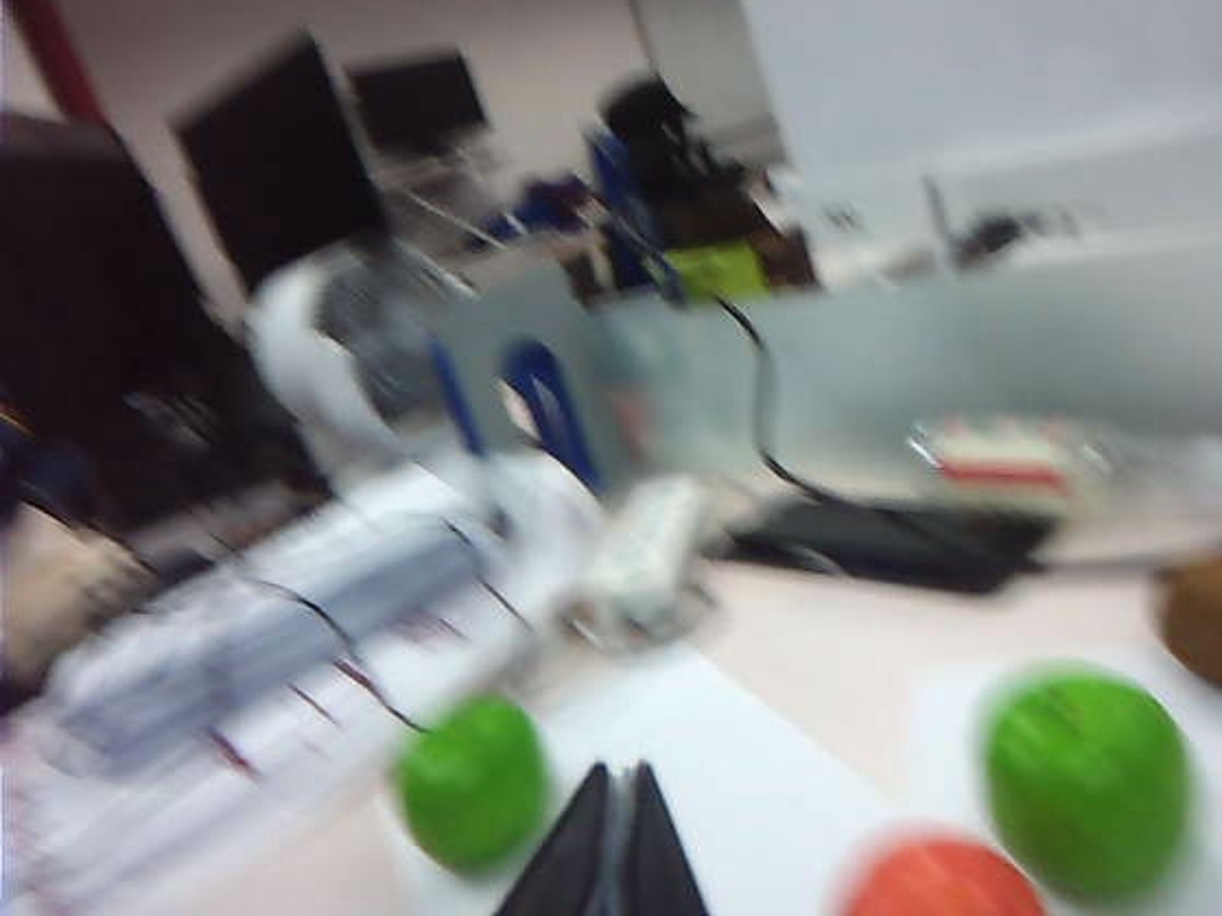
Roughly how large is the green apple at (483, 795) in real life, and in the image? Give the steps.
True size ≈ 7.6 cm
Edges: (436, 724), (519, 850)
Size in pixels = √((519 − 436)² + (850 − 724)²) = 151 px
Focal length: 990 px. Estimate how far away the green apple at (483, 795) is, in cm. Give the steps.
Distance = focal length × true size / size in pixels = 990 × 7.6 / 151 = 49.8 cm
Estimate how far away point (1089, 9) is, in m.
0.713
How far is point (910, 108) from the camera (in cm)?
88.6
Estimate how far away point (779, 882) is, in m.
0.438
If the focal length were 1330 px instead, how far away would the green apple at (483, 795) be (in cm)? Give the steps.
Distance = focal length × true size / size in pixels = 1330 × 7.6 / 151 = 66.9 cm
